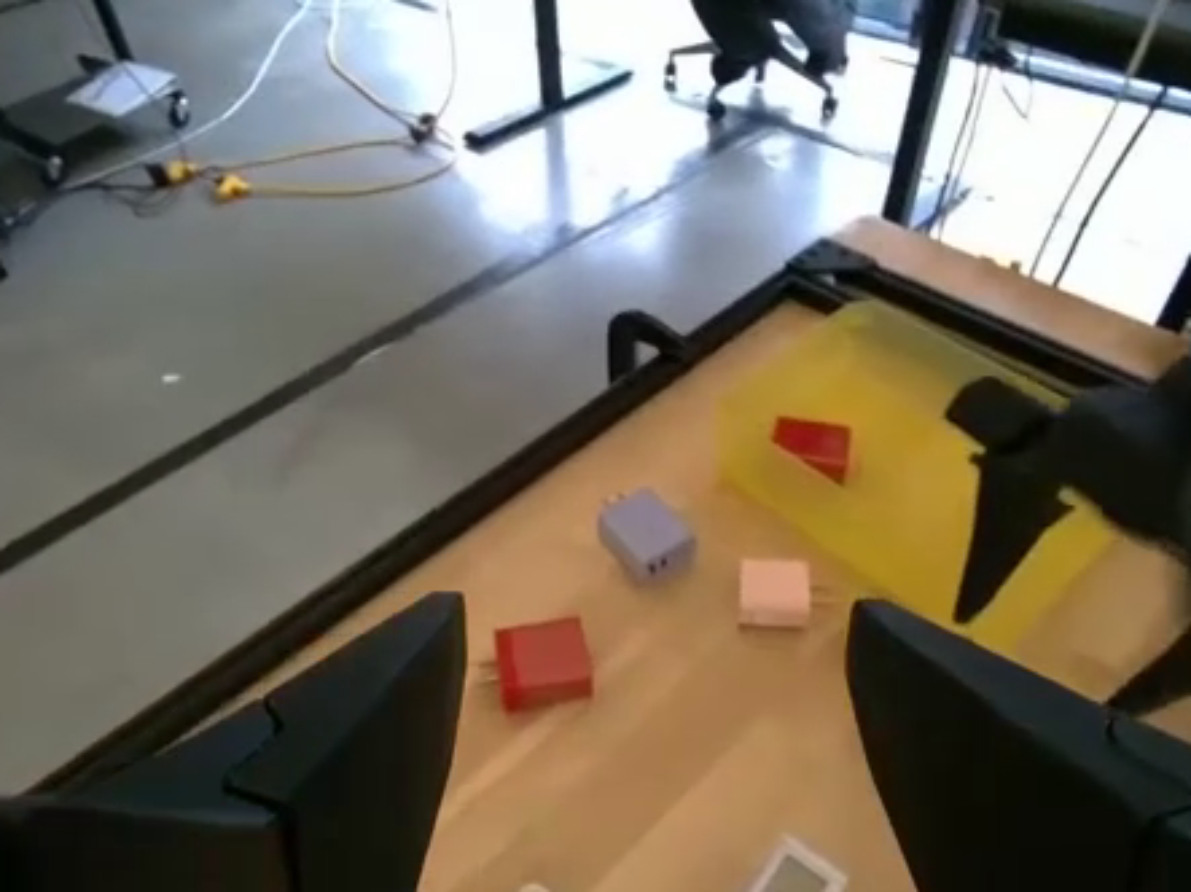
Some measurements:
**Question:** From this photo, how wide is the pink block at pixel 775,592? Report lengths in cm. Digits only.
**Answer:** 4.6

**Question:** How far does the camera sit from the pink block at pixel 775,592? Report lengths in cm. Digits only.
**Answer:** 55.3

